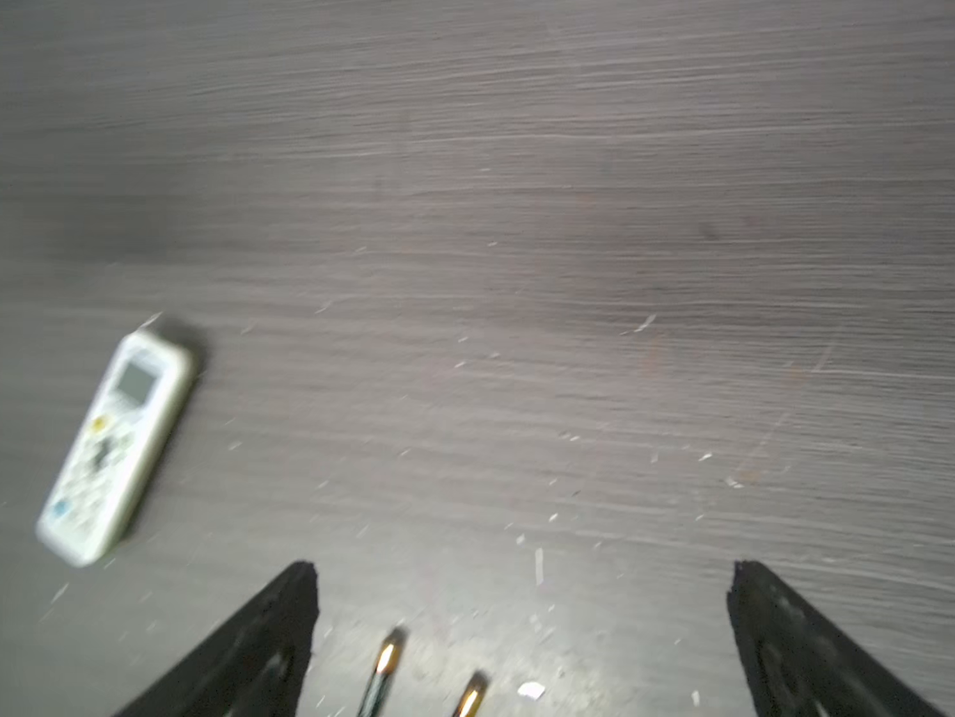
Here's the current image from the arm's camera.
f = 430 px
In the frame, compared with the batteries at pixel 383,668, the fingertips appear higher.
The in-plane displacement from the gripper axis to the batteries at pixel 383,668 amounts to 7.7cm left and 17.0cm down.
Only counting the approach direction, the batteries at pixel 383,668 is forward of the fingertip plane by 7.4cm.
